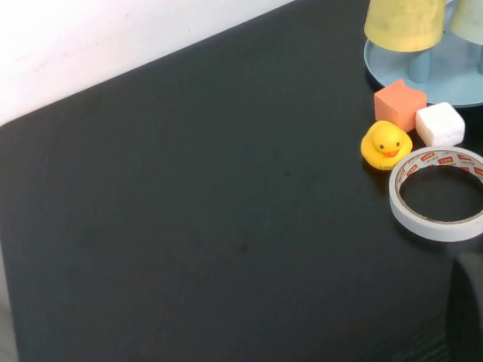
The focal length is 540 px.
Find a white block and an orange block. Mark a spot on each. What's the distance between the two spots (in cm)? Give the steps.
White block: pixel (440, 126), depth ~ 50.2 cm
Orange block: pixel (397, 102), depth ~ 52.1 cm
Difference in the image plane ~ 4.4 cm
Depth difference = 52.1 - 50.2 = 1.9 cm
Straight-line distance = sqrt(difference in the image plane**2 + depth difference**2) = sqrt(4.4**2 + 1.9**2) = 4.8 cm
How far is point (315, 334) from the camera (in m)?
0.407
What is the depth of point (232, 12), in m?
0.720
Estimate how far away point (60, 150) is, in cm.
58.7
